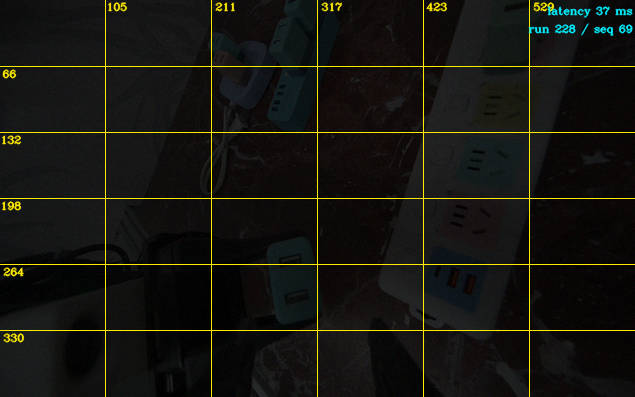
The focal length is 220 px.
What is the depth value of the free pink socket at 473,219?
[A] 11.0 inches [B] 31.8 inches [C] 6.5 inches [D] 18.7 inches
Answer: C
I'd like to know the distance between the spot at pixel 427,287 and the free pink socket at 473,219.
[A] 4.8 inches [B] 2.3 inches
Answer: B
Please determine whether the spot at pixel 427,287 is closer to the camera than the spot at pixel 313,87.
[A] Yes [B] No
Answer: A
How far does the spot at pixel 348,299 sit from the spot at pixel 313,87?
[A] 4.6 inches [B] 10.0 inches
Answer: B
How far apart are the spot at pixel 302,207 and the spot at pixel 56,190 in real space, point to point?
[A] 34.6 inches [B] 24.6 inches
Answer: B
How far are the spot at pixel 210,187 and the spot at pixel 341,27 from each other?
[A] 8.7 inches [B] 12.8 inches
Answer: B
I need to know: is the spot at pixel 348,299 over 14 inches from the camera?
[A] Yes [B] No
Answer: B
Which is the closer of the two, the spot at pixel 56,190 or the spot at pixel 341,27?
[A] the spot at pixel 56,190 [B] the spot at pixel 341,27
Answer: B
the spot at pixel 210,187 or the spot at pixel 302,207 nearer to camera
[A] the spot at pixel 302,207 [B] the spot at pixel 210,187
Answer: A
